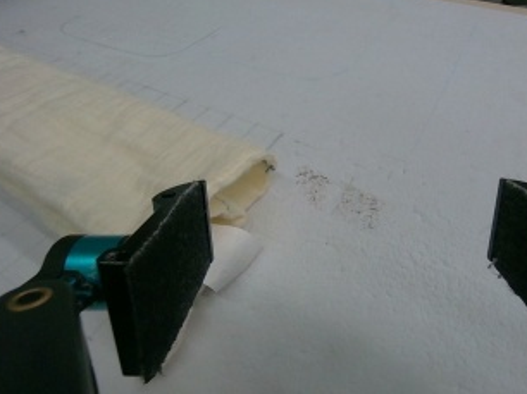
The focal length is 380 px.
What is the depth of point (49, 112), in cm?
21.5
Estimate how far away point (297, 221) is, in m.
0.18
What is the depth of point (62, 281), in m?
0.06
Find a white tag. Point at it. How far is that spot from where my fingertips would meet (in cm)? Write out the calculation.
Where the fingertips would meet: pixel (341, 208), depth ~ 11.2 cm
White tag: pixel (228, 260), depth ~ 16.3 cm
Ahead = object depth - fingertip depth = 16.3 - 11.2 = 5.1 cm
Right of the fingertips ~ -4.5 cm
Down from the fingertips ~ 2.6 cm
Total distance = sqrt(ahead**2 + right**2 + down**2) = sqrt(5.1**2 + (-4.5)**2 + 2.6**2) = 7.3 cm
